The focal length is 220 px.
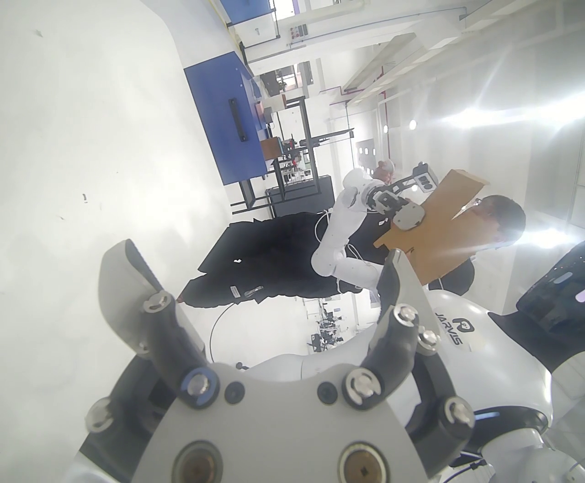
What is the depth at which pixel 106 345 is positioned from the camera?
0.249 m

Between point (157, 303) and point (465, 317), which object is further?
point (465, 317)

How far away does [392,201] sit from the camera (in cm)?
49.0

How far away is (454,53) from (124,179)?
7196 mm

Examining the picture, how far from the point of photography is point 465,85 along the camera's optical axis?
4.434m

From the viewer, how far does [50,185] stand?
223 millimetres

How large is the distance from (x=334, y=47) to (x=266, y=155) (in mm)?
6164

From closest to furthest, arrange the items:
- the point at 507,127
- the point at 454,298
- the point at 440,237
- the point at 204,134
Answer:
the point at 440,237 → the point at 454,298 → the point at 204,134 → the point at 507,127

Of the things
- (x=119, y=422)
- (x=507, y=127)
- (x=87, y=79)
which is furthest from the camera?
(x=507, y=127)

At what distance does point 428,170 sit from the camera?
479 mm

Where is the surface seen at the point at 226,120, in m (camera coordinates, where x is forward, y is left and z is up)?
(0.748, 0.200, 0.416)

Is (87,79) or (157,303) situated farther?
(87,79)

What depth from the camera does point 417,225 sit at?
439 millimetres

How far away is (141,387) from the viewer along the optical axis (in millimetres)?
68

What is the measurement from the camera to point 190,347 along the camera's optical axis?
0.067 metres

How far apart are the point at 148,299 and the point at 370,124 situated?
815.6cm

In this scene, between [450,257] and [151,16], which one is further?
[151,16]

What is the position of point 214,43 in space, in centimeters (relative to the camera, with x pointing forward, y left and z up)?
(338.8, 114.0, 320.9)

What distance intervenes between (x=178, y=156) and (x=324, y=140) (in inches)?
142.04

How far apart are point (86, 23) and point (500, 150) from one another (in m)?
6.076

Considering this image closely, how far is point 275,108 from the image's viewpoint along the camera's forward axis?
1170mm

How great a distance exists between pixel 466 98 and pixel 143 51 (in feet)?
21.188

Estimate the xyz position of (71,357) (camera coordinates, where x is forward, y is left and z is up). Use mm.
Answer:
(209, 218, -119)
